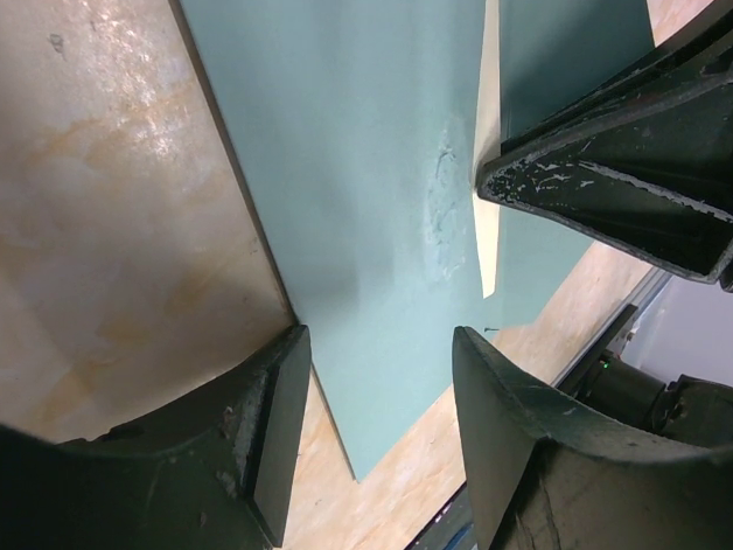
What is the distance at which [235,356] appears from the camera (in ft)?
0.452

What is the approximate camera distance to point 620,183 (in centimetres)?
16.0

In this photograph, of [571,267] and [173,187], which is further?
[571,267]

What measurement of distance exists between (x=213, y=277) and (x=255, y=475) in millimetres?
50

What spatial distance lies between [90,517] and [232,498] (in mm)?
34

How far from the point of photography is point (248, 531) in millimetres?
87

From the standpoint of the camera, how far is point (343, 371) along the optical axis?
179mm

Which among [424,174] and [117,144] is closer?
[117,144]

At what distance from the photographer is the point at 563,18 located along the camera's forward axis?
17.2 cm

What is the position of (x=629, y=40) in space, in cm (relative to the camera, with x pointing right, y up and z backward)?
(10.4, 9.3, -19.5)

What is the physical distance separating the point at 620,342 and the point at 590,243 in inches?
10.07

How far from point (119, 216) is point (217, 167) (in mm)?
23

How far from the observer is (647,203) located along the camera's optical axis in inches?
6.34

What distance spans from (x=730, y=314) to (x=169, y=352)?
2.528ft

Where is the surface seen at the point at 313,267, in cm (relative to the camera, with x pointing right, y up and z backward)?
(-1.5, 0.2, -14.5)

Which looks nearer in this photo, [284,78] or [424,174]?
[284,78]

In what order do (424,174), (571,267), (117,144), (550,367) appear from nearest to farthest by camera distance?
(117,144)
(424,174)
(571,267)
(550,367)

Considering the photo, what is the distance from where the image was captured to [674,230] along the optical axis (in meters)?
0.163

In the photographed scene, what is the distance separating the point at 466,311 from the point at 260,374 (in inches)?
5.67

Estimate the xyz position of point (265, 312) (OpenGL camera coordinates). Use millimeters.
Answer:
(-28, -10, -138)

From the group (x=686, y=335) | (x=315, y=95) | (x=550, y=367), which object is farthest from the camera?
(x=686, y=335)

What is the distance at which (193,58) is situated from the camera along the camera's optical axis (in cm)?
9.6

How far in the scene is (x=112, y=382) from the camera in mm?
113
